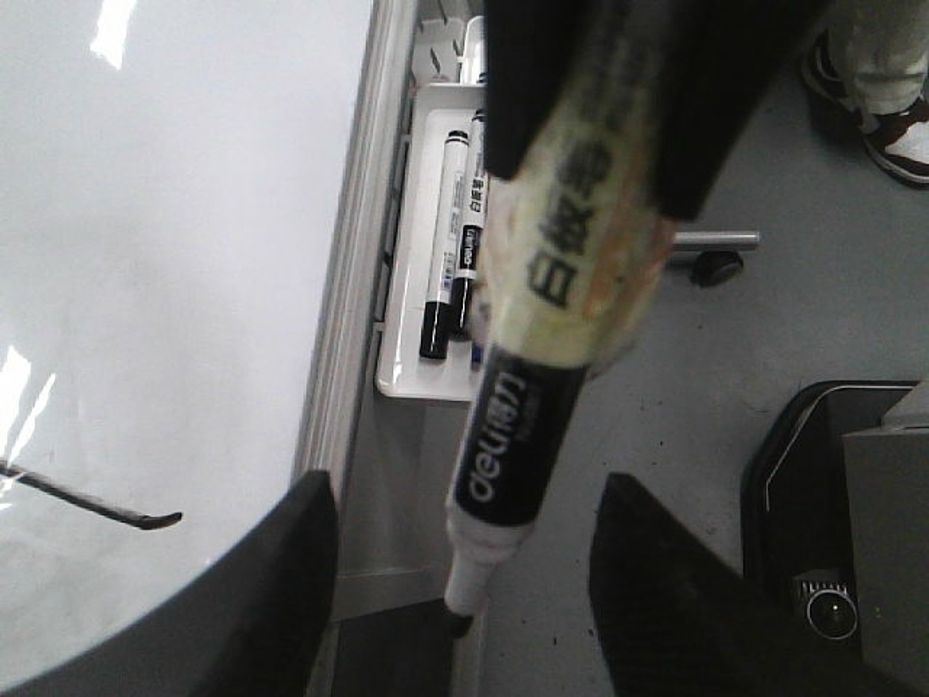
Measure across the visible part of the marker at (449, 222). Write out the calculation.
Physical span ≈ 14.4 cm
Edge pixels: (433, 357), (460, 131)
Span in pixels = √((460 − 433)² + (357 − 131)²) = 228 px
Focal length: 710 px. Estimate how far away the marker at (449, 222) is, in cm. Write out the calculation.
Depth = focal length × physical span / span in pixels = 710 × 14.4 / 228 = 44.8 cm
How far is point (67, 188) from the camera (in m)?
0.21
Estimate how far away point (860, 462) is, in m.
0.76
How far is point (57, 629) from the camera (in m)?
0.19
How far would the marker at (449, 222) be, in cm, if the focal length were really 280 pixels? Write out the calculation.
Depth = focal length × physical span / span in pixels = 280 × 14.4 / 228 = 17.7 cm
